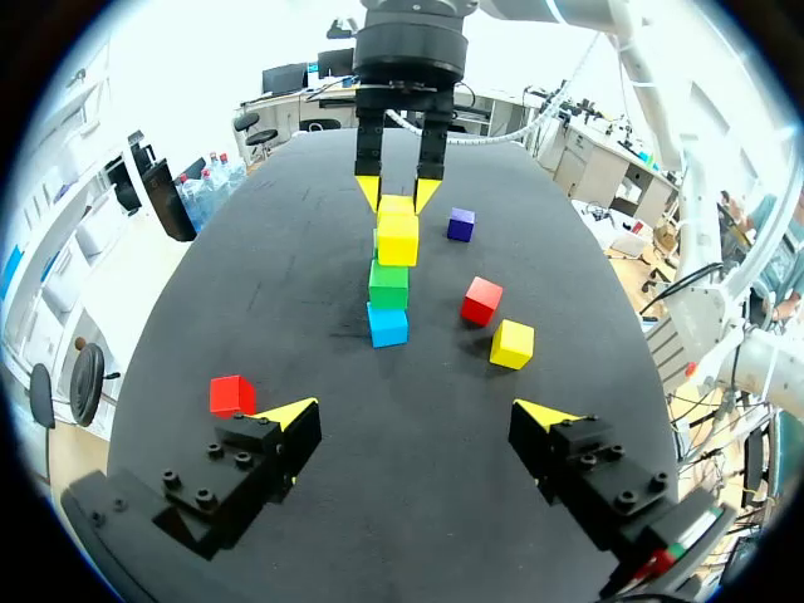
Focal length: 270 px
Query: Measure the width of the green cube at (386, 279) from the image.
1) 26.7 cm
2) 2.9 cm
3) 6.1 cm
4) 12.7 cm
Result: 2) 2.9 cm
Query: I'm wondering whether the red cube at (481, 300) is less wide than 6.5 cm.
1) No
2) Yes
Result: 2) Yes
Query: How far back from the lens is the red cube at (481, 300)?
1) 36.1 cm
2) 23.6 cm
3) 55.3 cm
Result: 2) 23.6 cm
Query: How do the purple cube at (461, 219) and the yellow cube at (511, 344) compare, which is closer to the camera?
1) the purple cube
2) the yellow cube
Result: 2) the yellow cube
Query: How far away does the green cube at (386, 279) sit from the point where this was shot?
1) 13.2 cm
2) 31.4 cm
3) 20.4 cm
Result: 3) 20.4 cm
